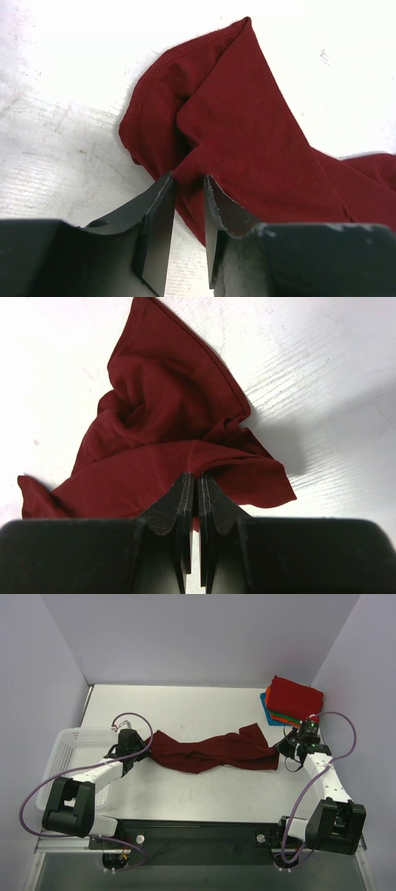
Euclidean the spot at (338, 387)–the maroon cloth at (161, 433) (mm):
174
distance between the spot at (131, 391) and the spot at (38, 450) (mm):
292
depth margin the maroon cloth at (161, 433) over the spot at (249, 333) (mm):
55
dist the spot at (137, 406) to the spot at (245, 410) (mm):
129
camera depth of the spot at (137, 406) (mm):
287
the spot at (245, 410) behind the spot at (338, 387) (depth) (mm):
39
camera range to the spot at (38, 450) (mm):
453
